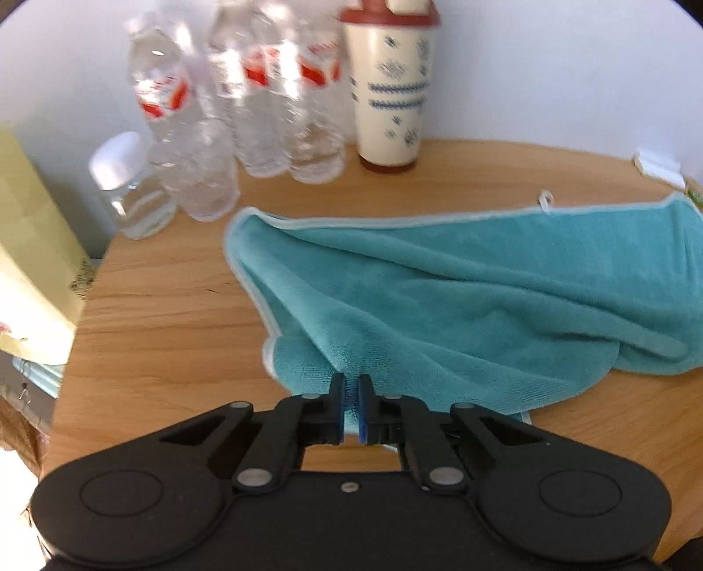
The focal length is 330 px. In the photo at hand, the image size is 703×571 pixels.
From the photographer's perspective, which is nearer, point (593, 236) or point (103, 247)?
point (593, 236)

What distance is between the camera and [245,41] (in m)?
0.222

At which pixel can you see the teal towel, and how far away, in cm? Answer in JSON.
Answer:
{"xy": [462, 289], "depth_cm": 24.2}

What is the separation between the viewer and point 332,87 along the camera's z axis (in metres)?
0.265

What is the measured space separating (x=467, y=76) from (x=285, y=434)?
1.353ft

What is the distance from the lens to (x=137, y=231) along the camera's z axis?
309mm

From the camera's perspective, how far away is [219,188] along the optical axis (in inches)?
11.87

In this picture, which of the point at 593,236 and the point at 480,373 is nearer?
the point at 480,373

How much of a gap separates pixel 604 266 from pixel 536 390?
173 millimetres

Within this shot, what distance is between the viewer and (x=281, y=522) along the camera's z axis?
0.046 meters

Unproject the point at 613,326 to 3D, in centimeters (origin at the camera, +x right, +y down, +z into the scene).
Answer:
(21.8, 2.4, 20.9)

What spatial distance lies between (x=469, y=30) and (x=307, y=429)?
15.99 inches

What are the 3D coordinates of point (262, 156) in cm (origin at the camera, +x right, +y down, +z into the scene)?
(-10.1, -15.9, 33.7)

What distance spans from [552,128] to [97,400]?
0.629 m

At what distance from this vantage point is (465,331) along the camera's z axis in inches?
9.09

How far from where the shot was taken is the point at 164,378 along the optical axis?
0.740 ft

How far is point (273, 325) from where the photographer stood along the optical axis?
9.33 inches

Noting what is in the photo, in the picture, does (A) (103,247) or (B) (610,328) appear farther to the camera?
(A) (103,247)
